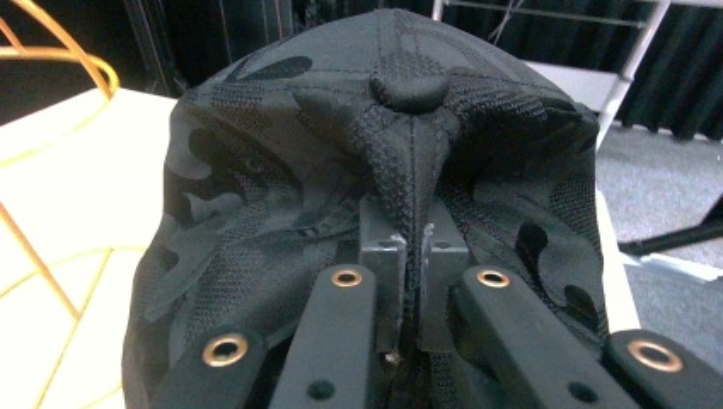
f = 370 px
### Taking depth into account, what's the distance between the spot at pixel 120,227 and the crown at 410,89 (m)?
around 0.389 m

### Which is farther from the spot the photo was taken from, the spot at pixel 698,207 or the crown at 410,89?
the spot at pixel 698,207

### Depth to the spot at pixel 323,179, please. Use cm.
around 12.0 cm

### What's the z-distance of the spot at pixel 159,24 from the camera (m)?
around 1.394 m

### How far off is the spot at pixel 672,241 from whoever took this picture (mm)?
around 1102 mm

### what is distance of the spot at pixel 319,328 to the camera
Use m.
around 0.060 m

